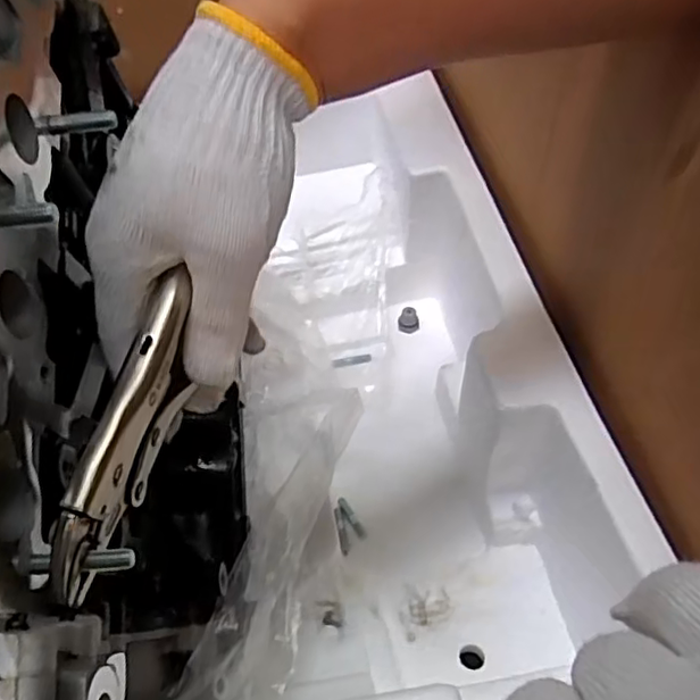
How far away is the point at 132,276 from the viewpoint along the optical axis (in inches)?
11.22

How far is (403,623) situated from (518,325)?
25.8cm

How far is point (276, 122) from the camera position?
0.936ft

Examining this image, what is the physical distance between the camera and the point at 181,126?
270 mm

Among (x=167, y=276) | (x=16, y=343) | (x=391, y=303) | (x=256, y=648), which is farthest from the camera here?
(x=391, y=303)

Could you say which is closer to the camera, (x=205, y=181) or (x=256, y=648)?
(x=205, y=181)

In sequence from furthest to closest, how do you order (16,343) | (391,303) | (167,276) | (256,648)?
(391,303) → (256,648) → (167,276) → (16,343)

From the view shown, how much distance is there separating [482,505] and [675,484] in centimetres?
21.7

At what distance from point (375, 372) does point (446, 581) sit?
0.823ft

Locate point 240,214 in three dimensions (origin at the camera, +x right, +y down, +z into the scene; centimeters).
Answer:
(-4.4, -5.1, 27.7)

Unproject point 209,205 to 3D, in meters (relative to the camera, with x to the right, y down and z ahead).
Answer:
(-0.055, -0.054, 0.271)

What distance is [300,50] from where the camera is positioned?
28.8 centimetres

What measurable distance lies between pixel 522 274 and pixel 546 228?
0.040m

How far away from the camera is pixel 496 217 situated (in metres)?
0.615

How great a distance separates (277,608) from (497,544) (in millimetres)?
221

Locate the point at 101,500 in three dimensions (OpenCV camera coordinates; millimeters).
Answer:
(-94, 59, 246)

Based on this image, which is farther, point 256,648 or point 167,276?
point 256,648

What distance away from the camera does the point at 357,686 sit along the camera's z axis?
459mm

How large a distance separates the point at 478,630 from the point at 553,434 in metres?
0.173

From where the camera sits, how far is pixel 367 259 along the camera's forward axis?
755 mm

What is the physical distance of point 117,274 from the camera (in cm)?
28.3

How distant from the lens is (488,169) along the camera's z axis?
64.2 centimetres
